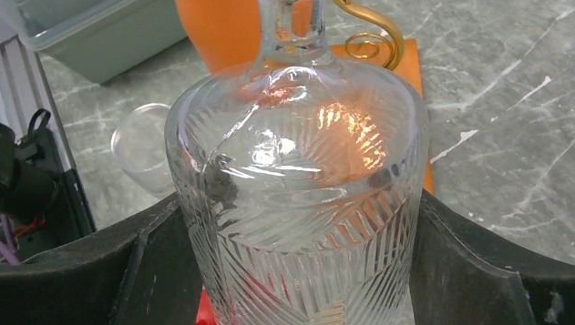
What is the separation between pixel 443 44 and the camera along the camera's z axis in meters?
0.481

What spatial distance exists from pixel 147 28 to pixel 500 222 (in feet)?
1.592

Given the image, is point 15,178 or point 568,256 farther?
point 15,178

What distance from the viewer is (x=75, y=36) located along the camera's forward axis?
48.4 cm

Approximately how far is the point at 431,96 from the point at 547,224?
0.608 ft

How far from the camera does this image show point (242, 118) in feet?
0.290

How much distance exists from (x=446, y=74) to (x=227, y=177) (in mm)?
448

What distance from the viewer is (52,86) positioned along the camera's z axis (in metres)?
0.604

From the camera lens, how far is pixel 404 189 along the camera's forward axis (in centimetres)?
9.2

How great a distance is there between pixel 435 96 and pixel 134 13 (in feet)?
1.254

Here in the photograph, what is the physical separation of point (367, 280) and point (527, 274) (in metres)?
0.045

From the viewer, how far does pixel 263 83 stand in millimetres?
92

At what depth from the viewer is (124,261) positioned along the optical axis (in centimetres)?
8.6

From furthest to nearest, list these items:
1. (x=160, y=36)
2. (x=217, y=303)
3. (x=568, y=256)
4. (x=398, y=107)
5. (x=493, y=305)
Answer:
(x=160, y=36) → (x=568, y=256) → (x=217, y=303) → (x=398, y=107) → (x=493, y=305)

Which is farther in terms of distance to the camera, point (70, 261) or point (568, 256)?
point (568, 256)

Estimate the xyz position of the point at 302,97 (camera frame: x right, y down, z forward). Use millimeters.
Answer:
(3, -15, 88)

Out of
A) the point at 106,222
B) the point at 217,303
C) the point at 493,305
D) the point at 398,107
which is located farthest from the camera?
the point at 106,222

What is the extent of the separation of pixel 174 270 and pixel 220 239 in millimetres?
24

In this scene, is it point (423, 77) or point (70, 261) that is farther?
point (423, 77)

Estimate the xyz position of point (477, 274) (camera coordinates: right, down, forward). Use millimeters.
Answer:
(36, 21, 73)

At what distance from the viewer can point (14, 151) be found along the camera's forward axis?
44.1 centimetres

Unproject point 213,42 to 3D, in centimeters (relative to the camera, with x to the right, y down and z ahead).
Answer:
(-4.8, -7.9, 25.9)

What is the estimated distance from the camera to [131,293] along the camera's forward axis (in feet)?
0.291
